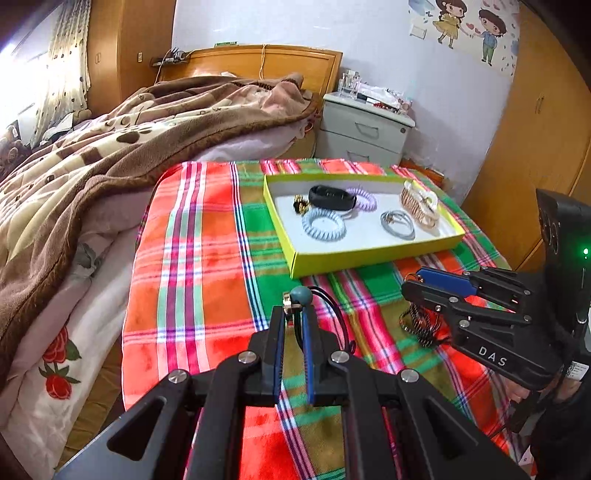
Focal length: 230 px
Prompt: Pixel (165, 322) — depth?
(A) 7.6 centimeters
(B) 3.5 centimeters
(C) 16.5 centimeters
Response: (C) 16.5 centimeters

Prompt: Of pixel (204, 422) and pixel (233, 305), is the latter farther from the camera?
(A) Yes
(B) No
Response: (A) Yes

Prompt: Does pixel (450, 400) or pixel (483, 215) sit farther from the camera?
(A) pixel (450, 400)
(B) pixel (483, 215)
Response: (B) pixel (483, 215)

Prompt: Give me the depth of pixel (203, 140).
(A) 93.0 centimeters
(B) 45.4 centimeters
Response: (B) 45.4 centimeters

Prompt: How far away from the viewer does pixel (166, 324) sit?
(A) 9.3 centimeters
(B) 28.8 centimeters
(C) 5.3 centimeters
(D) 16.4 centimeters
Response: (D) 16.4 centimeters

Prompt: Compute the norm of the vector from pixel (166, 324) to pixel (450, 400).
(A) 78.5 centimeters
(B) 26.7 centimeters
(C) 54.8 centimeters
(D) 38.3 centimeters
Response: (B) 26.7 centimeters

